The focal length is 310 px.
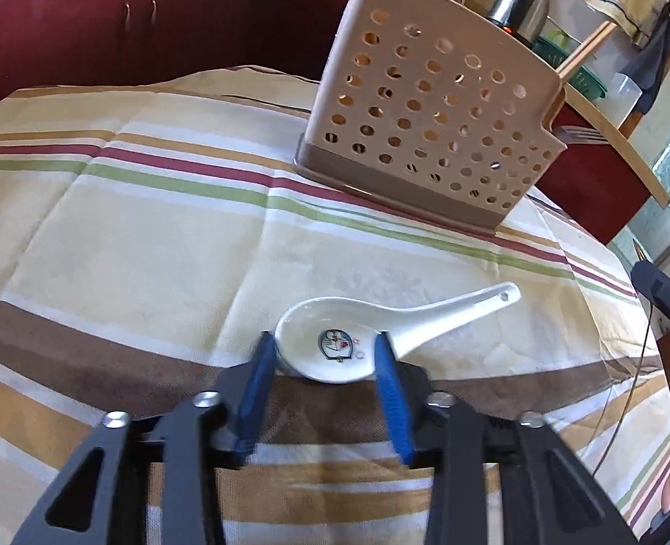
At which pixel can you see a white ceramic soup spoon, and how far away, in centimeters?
(366, 337), 14.0 centimeters

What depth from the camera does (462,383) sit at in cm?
14.9

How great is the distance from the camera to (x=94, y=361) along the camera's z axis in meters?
0.096

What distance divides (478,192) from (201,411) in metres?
0.223

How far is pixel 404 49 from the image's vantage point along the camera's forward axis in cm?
13.5

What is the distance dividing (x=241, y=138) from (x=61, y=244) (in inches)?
5.92

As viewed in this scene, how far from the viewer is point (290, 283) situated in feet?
0.497

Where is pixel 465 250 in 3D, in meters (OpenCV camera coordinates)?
(0.098, -0.016, 0.220)

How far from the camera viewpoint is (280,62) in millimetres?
698

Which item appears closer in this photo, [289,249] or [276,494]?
[276,494]

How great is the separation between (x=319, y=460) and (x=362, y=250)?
11.8 cm

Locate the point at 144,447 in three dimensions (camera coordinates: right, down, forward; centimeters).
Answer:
(-4.9, 4.6, 6.0)

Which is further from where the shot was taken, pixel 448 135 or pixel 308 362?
pixel 448 135

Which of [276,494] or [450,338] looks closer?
[276,494]

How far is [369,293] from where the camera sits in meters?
0.165

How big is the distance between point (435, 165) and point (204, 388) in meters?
0.188

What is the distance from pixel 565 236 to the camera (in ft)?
1.104

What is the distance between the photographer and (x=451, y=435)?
0.064 m
